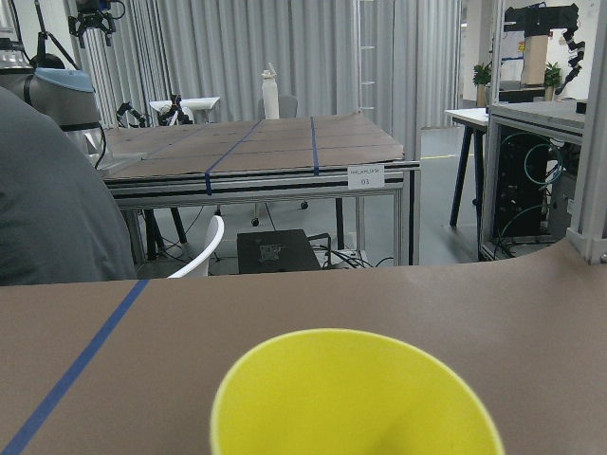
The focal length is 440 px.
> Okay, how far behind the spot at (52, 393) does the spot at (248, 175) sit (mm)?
720
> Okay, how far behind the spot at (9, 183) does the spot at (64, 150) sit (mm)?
111
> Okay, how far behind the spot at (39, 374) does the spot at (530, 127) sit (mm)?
1411
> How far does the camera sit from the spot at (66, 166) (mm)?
676
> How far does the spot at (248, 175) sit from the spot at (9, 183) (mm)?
492
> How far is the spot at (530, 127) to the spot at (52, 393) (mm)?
1828
